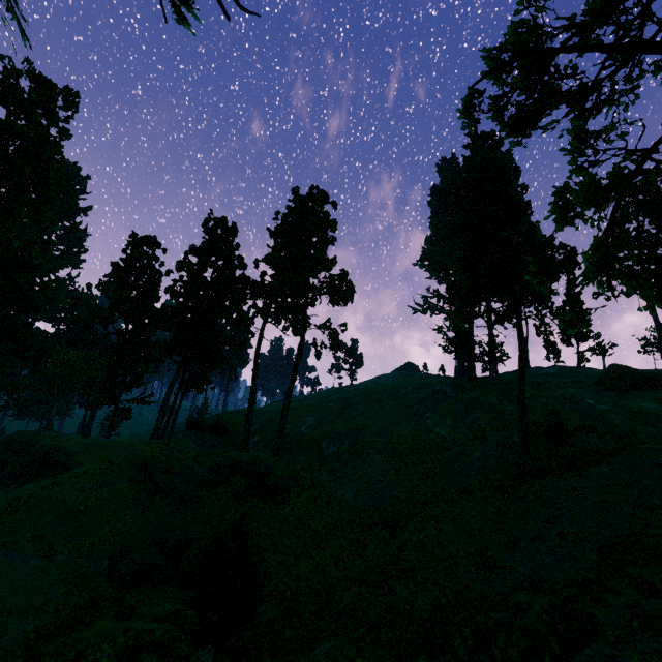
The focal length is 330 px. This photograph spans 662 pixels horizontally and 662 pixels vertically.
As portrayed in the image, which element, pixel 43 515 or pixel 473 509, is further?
pixel 43 515

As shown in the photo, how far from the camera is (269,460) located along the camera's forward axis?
29.7 m

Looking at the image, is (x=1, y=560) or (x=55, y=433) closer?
(x=1, y=560)

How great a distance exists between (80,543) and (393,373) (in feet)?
206

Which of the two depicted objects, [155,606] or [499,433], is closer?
[155,606]

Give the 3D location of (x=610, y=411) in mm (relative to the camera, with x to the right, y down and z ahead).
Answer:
(28054, 8038, 33188)

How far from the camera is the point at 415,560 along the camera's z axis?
58.6 feet

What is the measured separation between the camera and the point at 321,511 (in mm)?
26797

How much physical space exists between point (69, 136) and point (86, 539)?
183 feet

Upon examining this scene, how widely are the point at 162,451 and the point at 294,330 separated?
21407 mm

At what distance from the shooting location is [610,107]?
8938mm

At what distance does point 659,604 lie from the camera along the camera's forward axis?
29.2 feet

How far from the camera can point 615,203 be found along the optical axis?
6.61 metres

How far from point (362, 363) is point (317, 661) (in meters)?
64.9

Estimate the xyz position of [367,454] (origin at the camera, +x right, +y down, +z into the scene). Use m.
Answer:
(3.91, 13.15, 35.22)

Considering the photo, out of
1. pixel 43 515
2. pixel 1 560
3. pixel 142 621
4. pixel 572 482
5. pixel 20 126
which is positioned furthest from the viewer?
pixel 20 126

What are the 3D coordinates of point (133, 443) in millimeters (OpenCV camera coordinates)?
(-20203, 11507, 33938)

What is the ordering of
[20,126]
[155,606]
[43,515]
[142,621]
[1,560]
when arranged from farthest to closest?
[20,126]
[43,515]
[1,560]
[155,606]
[142,621]

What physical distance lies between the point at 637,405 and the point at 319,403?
4139 cm

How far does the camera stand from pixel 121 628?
11258mm

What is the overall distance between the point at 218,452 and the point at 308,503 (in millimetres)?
11204

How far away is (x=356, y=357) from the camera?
77.8 meters

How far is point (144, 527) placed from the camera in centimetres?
2572
